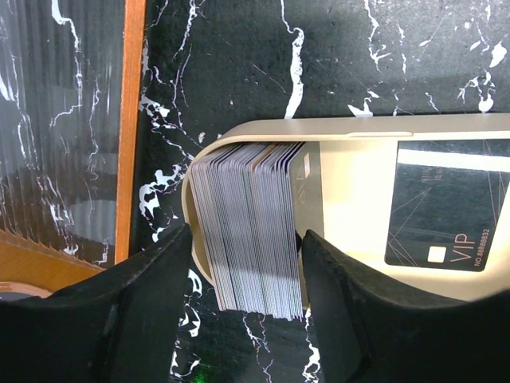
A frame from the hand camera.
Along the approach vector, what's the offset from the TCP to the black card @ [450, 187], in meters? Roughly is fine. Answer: 0.03 meters or so.
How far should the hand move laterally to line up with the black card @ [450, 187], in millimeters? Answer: 108 millimeters to the right, roughly.
